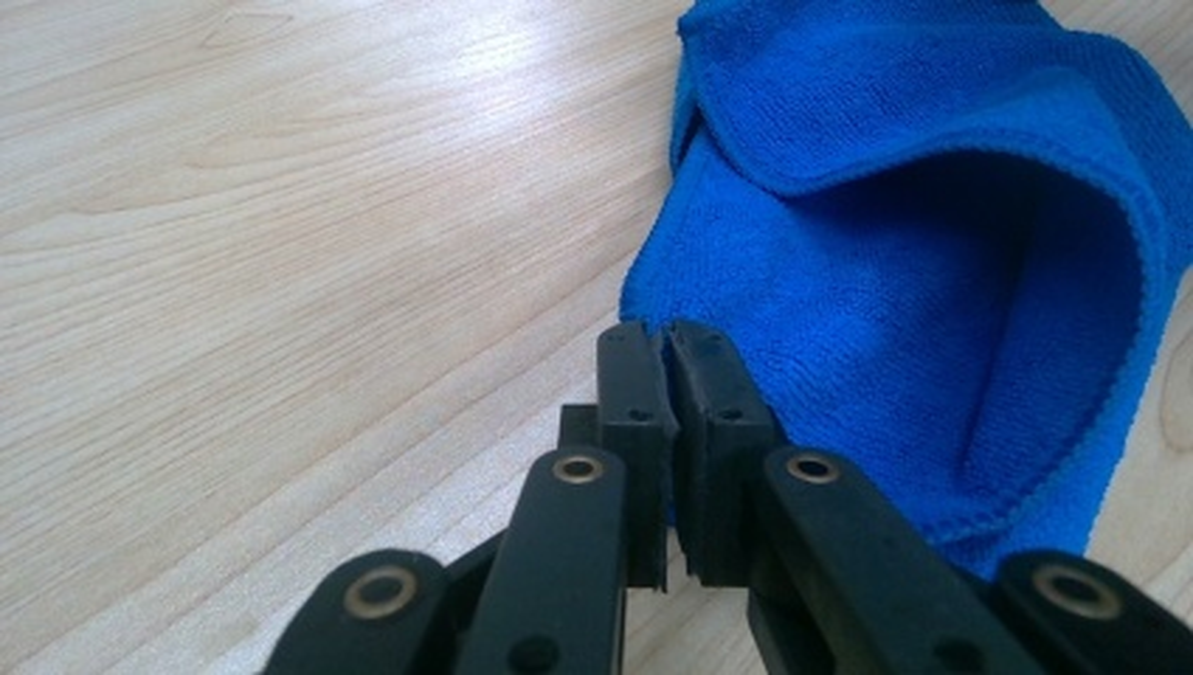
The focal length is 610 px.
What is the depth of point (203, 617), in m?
0.115
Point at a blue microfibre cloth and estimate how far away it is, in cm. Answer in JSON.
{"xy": [921, 234], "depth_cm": 17.6}
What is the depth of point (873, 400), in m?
0.144
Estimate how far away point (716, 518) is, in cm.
7.9
